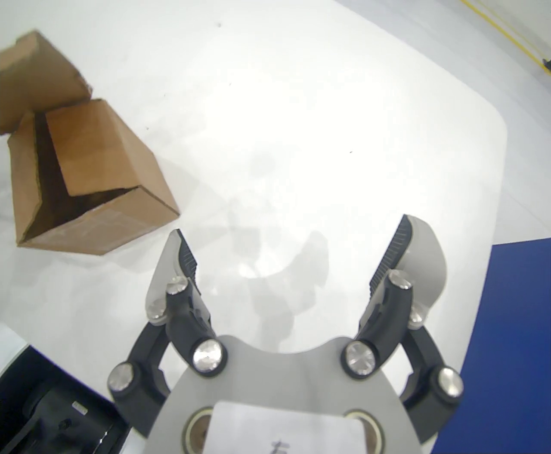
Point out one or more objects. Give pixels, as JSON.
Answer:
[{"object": "brown carton", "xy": [85, 171]}, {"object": "blue cabinet", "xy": [515, 343]}]

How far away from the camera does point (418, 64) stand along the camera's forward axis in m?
0.324

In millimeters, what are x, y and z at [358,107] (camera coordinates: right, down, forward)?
(102, -146, 277)

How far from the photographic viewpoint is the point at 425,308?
0.243 ft

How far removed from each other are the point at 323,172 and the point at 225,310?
181 mm

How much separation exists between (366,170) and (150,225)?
0.244 metres

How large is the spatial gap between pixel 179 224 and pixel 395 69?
1.243 ft

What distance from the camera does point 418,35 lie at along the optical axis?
1.433 metres

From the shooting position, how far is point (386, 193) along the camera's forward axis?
252 mm

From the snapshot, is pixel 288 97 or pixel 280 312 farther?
pixel 288 97

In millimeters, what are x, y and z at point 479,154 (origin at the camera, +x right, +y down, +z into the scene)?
(295, -92, 300)

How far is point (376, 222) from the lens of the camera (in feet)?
0.789

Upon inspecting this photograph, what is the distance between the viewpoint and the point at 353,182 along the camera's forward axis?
24.7 cm

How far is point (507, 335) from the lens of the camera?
202mm

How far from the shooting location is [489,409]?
0.176 meters

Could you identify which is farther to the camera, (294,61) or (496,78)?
(496,78)

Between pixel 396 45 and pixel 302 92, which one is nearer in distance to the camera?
pixel 302 92

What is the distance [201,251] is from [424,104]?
0.368 metres
